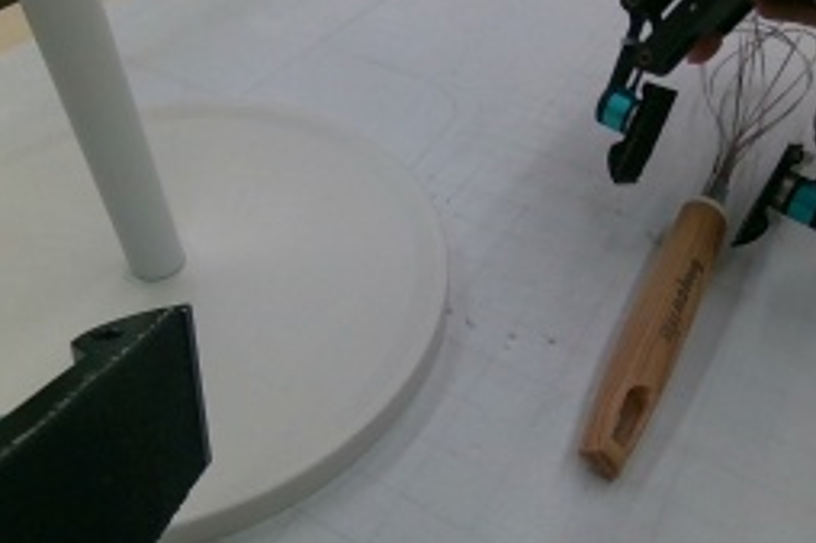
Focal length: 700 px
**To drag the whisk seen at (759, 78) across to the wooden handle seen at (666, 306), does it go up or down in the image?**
down

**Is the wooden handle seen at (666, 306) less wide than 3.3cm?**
Yes

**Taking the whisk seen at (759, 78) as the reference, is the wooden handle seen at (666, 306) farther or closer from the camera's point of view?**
closer

